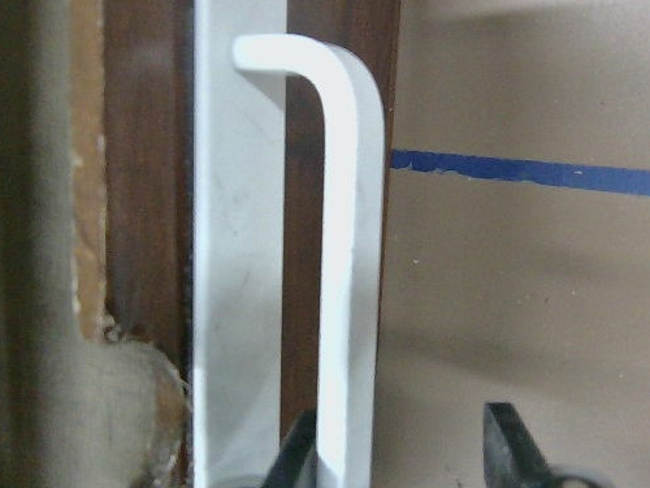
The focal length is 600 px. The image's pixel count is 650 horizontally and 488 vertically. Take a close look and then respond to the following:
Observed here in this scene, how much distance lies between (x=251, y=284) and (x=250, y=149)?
3.4 cm

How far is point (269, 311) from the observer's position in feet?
0.53

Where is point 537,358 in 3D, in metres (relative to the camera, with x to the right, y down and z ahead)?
(0.093, 0.050, 0.259)

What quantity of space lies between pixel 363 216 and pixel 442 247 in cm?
16.1

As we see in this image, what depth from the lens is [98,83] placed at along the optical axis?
11.6 centimetres

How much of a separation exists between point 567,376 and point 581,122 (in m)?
0.11

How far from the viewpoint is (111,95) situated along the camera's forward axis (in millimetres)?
117

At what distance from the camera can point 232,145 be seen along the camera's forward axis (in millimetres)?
140

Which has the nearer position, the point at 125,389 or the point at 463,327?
the point at 125,389

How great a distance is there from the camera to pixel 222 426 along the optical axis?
150 millimetres

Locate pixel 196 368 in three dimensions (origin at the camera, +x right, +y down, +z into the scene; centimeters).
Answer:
(-2.9, 2.9, 14.3)

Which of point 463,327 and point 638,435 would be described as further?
point 463,327

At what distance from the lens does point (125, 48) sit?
4.66 inches

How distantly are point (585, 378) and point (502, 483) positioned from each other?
129mm

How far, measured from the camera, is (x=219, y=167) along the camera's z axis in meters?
0.14

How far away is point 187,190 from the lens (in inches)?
5.35

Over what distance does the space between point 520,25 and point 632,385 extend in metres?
0.15

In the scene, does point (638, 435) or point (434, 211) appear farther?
point (434, 211)

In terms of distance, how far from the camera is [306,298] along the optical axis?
0.597 feet

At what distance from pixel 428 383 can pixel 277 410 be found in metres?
0.14

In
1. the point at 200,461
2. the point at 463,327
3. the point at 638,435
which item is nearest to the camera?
the point at 200,461

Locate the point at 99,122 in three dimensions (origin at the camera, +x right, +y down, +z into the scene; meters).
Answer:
(-0.043, -0.023, 0.117)

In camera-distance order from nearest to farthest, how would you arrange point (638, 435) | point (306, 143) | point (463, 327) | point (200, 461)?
point (200, 461)
point (306, 143)
point (638, 435)
point (463, 327)
